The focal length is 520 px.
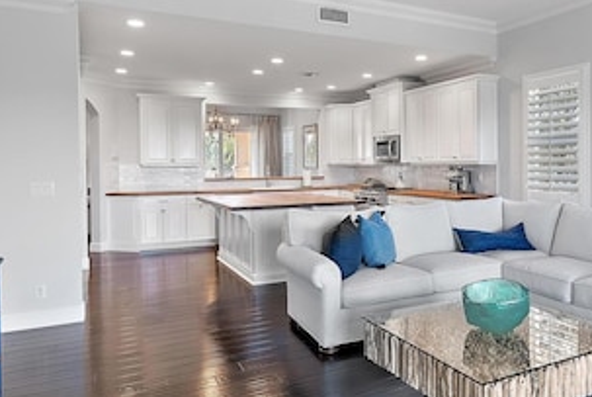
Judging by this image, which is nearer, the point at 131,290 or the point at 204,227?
the point at 131,290

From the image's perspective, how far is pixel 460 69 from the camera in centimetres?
689

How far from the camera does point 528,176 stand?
223 inches

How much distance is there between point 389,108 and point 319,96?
7.63 ft

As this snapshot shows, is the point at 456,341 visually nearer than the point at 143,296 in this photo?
Yes

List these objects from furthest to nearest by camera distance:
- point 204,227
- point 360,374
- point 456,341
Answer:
point 204,227 > point 360,374 > point 456,341

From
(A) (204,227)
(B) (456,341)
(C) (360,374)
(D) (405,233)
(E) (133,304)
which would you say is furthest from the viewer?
(A) (204,227)

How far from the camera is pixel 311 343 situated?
149 inches

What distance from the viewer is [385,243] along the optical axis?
3.94 metres

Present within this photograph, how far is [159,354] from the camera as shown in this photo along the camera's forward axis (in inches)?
149

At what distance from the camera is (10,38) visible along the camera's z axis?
4390mm

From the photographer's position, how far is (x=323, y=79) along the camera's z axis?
7.99 meters

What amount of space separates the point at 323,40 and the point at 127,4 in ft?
6.09

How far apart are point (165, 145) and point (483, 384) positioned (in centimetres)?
752

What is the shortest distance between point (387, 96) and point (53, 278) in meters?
5.31

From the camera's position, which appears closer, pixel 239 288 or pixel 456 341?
pixel 456 341

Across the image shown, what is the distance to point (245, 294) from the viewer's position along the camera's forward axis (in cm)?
532

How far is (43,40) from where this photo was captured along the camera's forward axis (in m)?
4.44

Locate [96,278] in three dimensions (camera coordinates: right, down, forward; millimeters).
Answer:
(-2178, 888, 6468)

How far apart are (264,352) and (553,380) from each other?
2000 millimetres

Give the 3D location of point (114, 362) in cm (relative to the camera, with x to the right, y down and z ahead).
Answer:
(-112, 105, 369)

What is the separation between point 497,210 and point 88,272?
4849 millimetres

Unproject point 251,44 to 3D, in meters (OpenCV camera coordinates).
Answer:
(-0.44, -1.67, 5.66)
